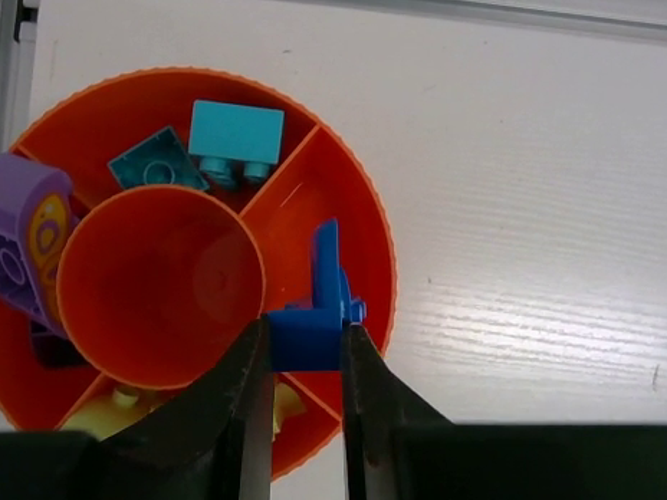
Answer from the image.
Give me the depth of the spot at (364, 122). 29.3 centimeters
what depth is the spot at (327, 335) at 14.0 centimeters
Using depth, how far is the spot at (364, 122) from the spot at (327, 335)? 17.6 centimeters
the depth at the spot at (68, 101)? 19.2 centimeters
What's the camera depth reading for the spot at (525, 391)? 29.1 centimeters
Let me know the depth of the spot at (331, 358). 14.0 centimeters
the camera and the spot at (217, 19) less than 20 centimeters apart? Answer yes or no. no
